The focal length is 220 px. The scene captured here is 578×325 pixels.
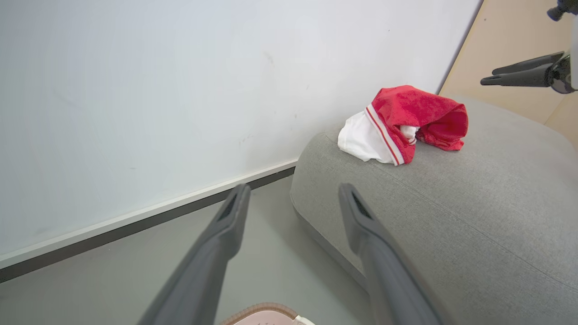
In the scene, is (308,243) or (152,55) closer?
(152,55)

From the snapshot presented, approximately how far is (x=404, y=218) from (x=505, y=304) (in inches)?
6.75

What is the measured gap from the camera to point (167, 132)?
1.636 feet

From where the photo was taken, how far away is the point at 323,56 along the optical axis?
2.205 feet

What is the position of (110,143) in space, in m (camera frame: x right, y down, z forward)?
(-0.363, -0.057, 0.435)

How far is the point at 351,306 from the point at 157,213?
0.543 m

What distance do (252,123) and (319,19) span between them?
13.38 inches

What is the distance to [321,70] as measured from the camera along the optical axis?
2.298 ft

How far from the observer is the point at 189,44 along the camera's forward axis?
0.434 meters

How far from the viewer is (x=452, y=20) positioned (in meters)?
1.056

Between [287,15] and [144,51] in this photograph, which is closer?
[144,51]

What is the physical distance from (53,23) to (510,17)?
5.665ft

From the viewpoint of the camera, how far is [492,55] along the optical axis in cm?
112.5

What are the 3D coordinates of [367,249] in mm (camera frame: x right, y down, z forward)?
(27, 27, 74)

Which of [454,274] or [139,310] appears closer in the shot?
[454,274]

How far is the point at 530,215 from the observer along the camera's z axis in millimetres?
320

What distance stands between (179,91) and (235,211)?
0.474 metres

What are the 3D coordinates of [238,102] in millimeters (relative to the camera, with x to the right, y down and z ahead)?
(-133, -182, 573)

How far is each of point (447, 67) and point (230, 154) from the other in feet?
4.928

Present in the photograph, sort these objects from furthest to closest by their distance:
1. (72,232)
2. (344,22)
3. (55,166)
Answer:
(344,22) > (72,232) > (55,166)

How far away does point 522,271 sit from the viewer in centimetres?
28.2

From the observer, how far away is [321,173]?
48.9 centimetres

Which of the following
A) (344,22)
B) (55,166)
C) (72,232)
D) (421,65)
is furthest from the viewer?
(421,65)
